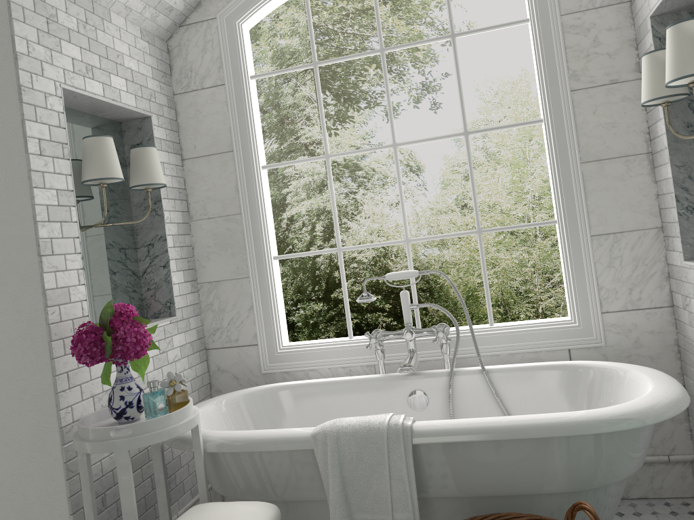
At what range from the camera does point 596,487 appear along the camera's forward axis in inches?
81.9

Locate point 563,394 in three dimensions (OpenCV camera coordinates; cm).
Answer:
(98, 72, 272)

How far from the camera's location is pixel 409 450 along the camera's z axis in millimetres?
2078

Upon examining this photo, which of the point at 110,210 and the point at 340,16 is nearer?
the point at 110,210

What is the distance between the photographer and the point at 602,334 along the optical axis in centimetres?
297

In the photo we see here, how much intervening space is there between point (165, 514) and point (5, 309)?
1.04 metres

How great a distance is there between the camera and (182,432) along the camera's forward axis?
2149mm

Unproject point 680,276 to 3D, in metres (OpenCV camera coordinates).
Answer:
(1.51, 0.19, 2.72)

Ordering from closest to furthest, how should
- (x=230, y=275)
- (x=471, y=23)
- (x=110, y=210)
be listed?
(x=110, y=210), (x=230, y=275), (x=471, y=23)

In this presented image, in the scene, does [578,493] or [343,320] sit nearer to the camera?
[578,493]

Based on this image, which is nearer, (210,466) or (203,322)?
(210,466)

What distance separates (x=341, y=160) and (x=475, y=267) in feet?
7.87

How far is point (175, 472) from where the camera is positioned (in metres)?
3.03

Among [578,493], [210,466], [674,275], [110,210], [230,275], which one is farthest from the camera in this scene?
[230,275]

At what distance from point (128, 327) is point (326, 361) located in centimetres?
135

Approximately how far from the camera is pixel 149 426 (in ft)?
6.84

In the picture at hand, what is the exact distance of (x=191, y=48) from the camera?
3.48 meters

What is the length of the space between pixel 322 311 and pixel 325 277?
1.64 ft

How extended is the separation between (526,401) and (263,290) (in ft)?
4.96

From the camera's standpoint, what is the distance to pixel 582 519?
2.14m

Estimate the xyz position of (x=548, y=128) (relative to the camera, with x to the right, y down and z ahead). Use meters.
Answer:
(1.01, -0.53, 3.02)

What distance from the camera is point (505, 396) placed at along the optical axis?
2797 millimetres

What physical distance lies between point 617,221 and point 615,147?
36 centimetres
